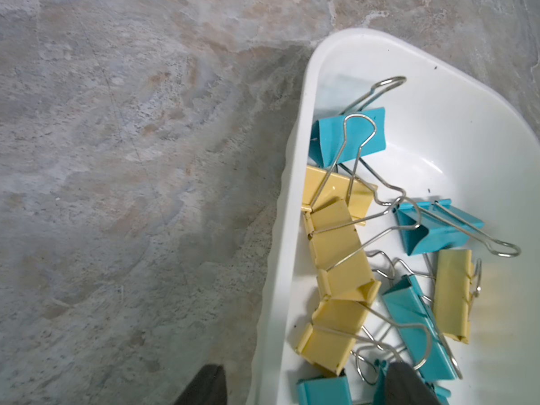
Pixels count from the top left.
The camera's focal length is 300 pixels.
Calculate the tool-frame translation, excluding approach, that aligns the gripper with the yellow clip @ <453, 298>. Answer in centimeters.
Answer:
right by 9.3 cm / down by 4.5 cm
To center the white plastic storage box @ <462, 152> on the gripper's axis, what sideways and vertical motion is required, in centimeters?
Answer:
right by 11.1 cm / up by 2.4 cm
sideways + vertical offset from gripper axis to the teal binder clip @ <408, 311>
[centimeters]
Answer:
right by 6.0 cm / down by 4.2 cm
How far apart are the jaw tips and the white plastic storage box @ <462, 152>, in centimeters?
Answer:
about 18.3 cm
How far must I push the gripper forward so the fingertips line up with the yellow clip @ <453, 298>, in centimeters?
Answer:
about 8.3 cm
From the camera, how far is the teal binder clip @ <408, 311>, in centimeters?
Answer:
about 17.6 cm
